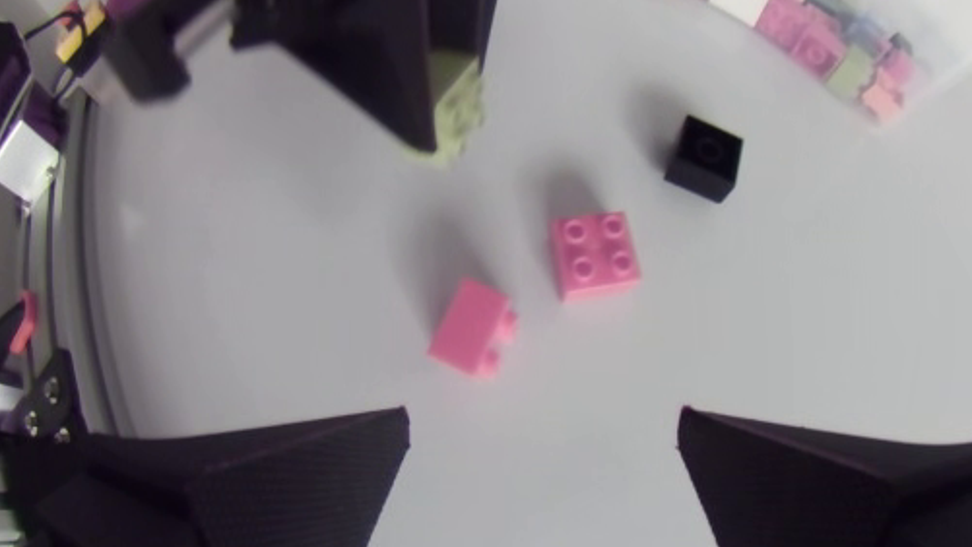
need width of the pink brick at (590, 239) 3.3 cm.
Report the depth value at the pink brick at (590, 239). 17.7 cm.
